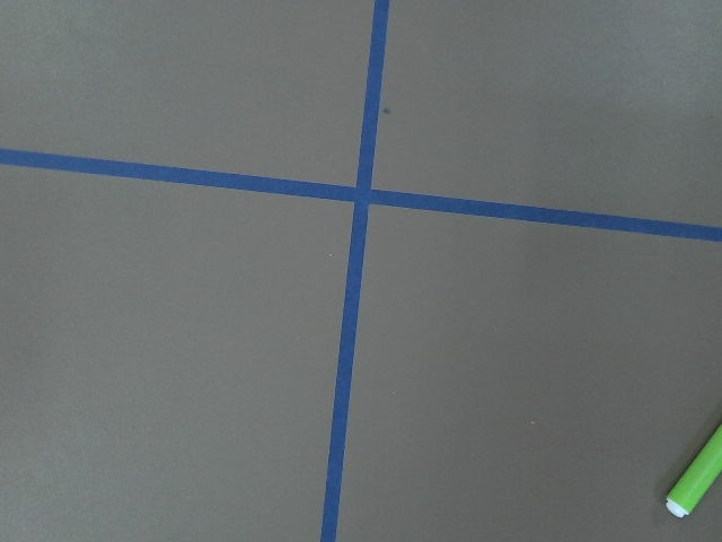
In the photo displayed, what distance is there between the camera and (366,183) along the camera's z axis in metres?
0.357

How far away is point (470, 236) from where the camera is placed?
35.9 centimetres

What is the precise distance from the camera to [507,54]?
362mm

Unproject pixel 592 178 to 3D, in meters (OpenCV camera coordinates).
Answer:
(0.161, -0.065, 0.363)

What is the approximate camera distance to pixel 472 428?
35.7cm

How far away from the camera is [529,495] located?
35.8cm

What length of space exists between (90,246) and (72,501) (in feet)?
0.557

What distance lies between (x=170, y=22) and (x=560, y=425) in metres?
0.381

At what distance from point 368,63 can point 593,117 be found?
16.1 centimetres

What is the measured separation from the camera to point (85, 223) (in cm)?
34.9

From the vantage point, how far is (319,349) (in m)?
0.354

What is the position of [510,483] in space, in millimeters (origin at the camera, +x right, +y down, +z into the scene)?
(102, 144, 357)

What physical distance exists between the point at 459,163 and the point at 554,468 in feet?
0.718

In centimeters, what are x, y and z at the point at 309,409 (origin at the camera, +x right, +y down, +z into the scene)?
(-3.5, 9.2, 35.3)

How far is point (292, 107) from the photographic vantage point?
14.00 inches

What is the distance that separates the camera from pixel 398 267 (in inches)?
14.05

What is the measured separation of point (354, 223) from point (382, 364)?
98mm

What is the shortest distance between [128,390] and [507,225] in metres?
0.279
